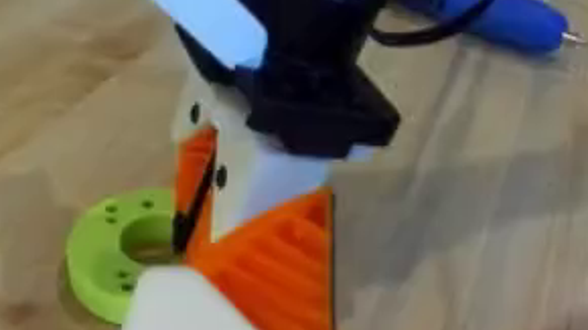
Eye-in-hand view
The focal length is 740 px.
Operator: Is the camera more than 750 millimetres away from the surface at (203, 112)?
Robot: No.
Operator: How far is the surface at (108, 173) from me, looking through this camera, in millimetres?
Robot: Roughly 447 millimetres.
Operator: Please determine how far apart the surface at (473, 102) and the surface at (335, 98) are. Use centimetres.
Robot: ~31.8 centimetres
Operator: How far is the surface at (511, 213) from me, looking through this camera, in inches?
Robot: Around 17.9 inches.
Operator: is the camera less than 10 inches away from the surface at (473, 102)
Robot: No.
